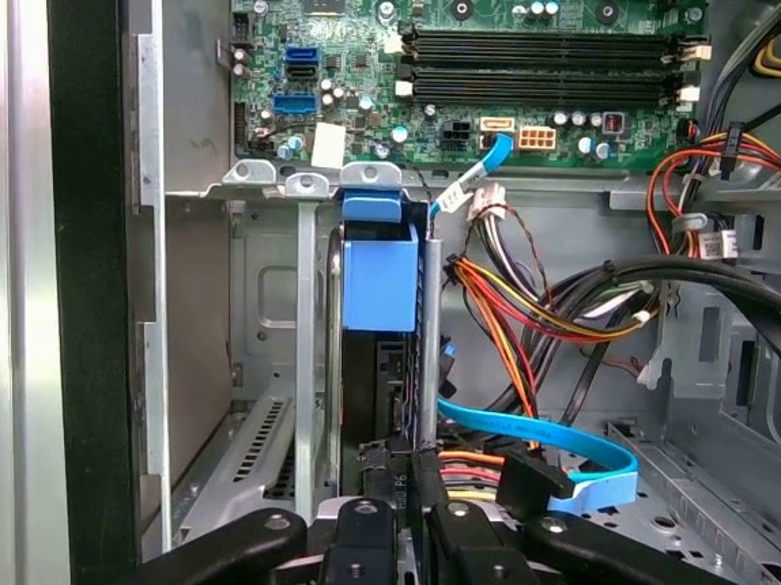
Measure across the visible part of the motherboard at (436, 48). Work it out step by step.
Real span ≈ 23.8 cm
Opposite edges: (231, 47), (708, 51)
Span in pixels = sqrt((708 - 231)^2 + (51 - 47)^2) = 477 px
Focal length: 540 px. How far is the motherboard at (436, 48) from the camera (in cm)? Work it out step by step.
Depth = focal length * real span / span in pixels = 540 * 23.8 / 477 = 26.9 cm
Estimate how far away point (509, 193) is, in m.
0.299
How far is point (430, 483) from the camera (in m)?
0.130
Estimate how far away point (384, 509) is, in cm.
11.3
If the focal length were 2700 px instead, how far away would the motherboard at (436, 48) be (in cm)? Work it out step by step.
Depth = focal length * real span / span in pixels = 2700 * 23.8 / 477 = 134.7 cm
